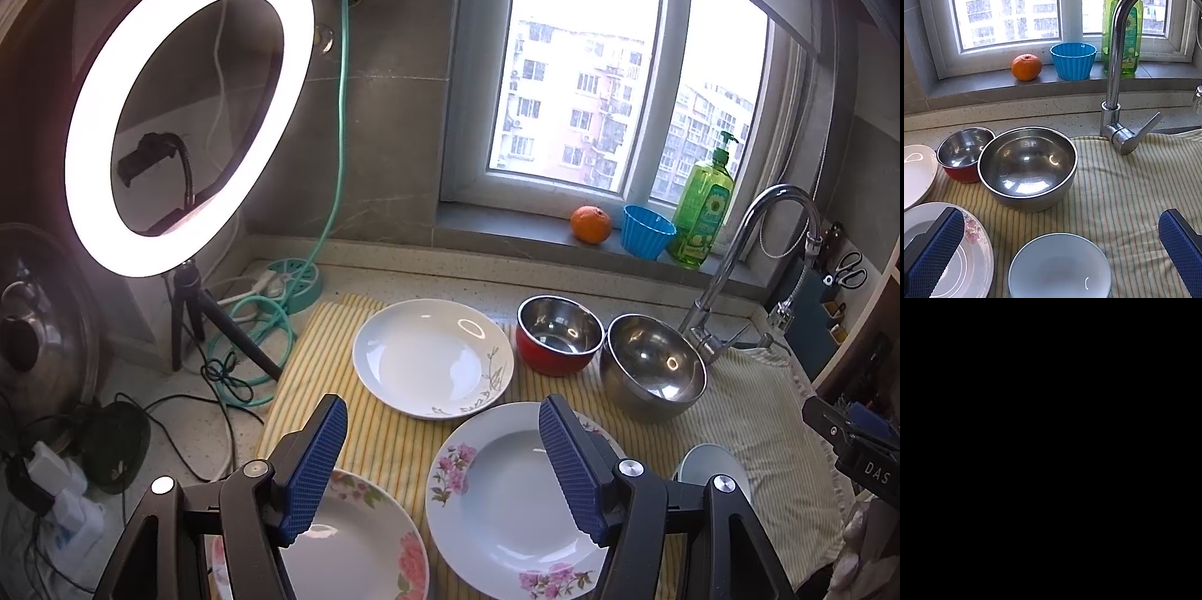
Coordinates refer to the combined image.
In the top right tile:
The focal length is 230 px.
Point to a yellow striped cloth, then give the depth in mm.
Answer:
[1153, 182], 370 mm

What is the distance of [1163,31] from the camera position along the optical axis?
0.630 metres

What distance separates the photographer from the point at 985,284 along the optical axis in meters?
0.243

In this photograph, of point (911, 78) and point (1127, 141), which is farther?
point (911, 78)

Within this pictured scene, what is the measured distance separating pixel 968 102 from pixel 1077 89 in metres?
0.279

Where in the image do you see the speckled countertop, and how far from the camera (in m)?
[1022,114], 0.580 m

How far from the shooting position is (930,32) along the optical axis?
52.1 cm

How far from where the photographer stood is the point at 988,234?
1.050 feet

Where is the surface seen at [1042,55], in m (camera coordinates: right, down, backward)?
(-0.031, -0.259, -0.610)

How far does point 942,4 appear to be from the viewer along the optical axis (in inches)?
18.90

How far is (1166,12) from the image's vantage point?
580mm

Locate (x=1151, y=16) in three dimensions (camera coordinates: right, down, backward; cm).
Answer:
(31.1, -42.1, -60.0)

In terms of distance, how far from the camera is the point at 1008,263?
288 mm

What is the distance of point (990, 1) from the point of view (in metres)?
0.518

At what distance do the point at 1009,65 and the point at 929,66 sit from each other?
23.2cm

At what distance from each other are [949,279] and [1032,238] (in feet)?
0.445

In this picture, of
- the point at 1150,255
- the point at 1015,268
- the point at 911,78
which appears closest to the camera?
the point at 1015,268

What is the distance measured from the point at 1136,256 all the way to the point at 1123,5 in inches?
14.24

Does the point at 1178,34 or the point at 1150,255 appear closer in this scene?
the point at 1150,255
